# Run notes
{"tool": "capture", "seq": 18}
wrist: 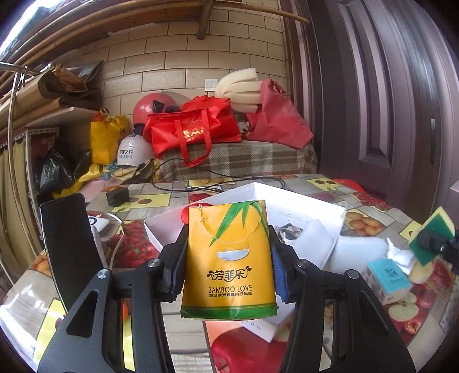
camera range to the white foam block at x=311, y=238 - 8.1 inches
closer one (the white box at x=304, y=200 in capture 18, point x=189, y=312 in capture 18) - Point x=189, y=312 in capture 18
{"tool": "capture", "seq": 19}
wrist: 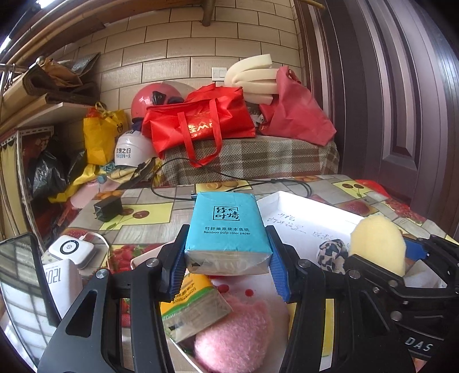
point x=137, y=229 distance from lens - 11.9 inches
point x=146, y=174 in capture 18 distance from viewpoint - 29.1 inches
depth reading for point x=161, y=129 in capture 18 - 25.8 inches
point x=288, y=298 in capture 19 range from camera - 2.4 inches
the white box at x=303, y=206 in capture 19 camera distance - 12.3 inches
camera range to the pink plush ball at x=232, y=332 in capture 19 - 3.6 inches
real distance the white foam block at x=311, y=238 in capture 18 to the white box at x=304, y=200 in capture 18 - 7.0 inches
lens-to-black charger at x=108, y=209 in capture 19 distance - 12.6 inches
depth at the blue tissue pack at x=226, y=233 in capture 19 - 4.0 inches
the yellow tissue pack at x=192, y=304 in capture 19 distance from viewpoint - 3.9 inches
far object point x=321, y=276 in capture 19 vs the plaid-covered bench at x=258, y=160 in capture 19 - The plaid-covered bench at x=258, y=160 in capture 19
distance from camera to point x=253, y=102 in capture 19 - 28.2 inches
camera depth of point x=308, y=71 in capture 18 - 29.4 inches
